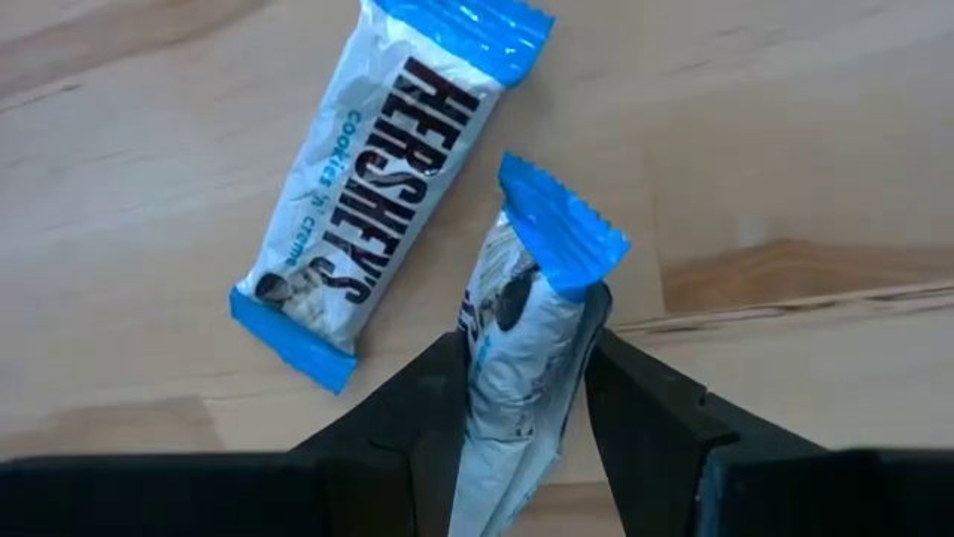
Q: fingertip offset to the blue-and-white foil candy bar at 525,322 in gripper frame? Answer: 4mm to the left, 16mm up and 18mm back
